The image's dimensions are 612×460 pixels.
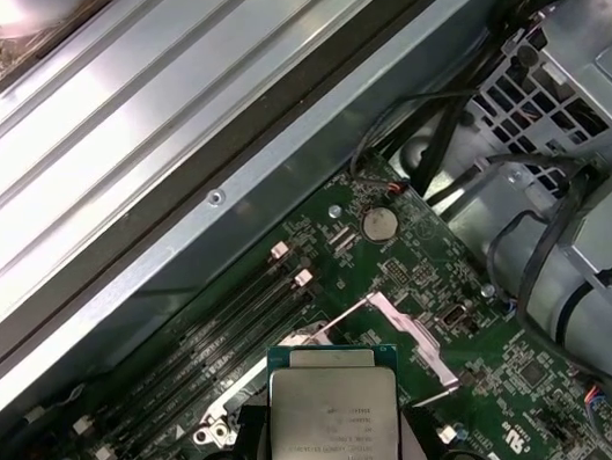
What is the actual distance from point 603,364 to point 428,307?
112 mm

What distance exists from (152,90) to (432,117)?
0.19m

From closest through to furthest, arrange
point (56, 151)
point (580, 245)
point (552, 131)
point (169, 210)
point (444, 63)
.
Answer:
point (169, 210) < point (580, 245) < point (552, 131) < point (444, 63) < point (56, 151)

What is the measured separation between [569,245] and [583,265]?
0.01m

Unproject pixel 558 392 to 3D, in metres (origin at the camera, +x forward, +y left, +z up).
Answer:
(0.263, -0.145, -0.093)

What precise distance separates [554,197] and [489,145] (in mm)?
50

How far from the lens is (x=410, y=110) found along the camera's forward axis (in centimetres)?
28.1

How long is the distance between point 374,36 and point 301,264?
0.16 metres

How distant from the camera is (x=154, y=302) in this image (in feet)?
0.72

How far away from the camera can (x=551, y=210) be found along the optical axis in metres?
0.28

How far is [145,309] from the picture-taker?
8.80 inches

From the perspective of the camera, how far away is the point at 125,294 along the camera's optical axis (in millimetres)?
125

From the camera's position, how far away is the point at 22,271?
0.30 metres

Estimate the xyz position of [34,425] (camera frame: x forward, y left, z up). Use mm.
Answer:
(239, 145, -104)

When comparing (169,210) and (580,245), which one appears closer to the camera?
(169,210)

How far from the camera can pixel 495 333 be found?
268 millimetres

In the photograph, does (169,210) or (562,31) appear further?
(562,31)

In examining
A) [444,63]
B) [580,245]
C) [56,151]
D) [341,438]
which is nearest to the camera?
[341,438]

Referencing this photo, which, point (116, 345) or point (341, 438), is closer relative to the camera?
point (341, 438)

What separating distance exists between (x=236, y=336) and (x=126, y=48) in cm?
20.7

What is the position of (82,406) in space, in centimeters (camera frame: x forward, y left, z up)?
(26.6, 13.2, -10.4)

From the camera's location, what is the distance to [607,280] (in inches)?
7.48

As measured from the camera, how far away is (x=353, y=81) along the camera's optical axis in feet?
0.42
